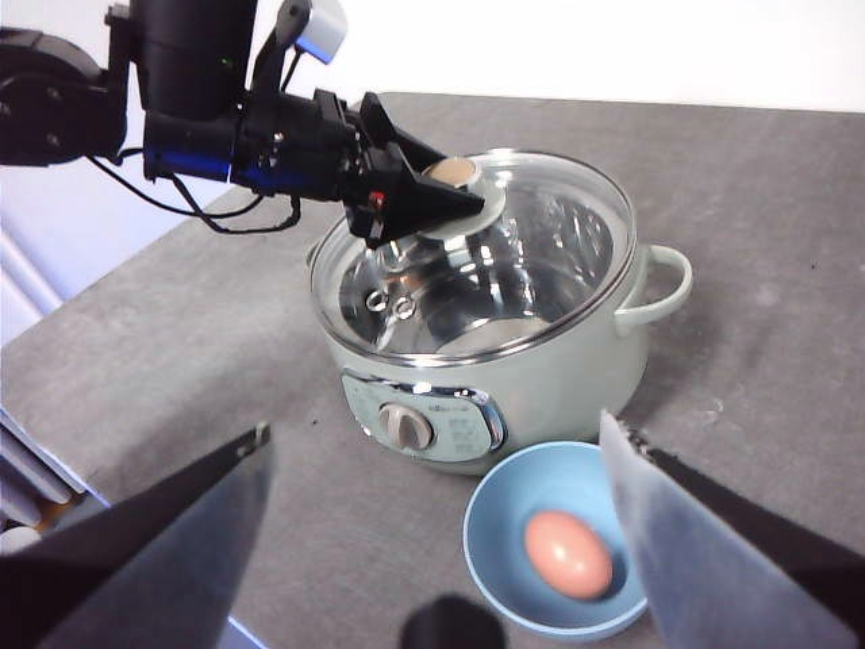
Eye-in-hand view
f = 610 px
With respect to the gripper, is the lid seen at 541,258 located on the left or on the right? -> Right.
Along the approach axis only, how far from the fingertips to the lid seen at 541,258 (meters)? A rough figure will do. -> 0.39 meters.
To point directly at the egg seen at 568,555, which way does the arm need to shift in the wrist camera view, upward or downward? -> Down.
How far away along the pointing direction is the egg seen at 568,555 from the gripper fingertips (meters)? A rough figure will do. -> 0.17 meters.
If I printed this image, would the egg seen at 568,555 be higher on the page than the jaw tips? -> No.
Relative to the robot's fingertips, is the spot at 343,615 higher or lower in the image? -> Lower.
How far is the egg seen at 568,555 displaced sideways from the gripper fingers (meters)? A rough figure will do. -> Right by 0.07 meters.
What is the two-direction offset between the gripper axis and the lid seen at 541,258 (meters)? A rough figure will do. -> Right by 0.08 meters, then down by 0.06 meters.
